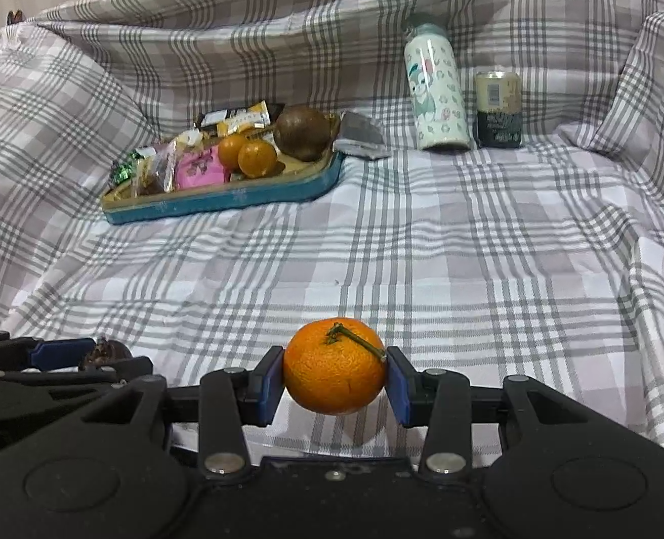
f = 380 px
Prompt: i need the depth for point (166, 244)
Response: 36.2 cm.

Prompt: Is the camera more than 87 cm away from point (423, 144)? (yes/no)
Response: No.

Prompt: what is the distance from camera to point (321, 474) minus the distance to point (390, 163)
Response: -34.8 cm.

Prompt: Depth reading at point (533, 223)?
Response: 29.2 cm.

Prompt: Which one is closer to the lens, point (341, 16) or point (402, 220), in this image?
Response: Point (402, 220).

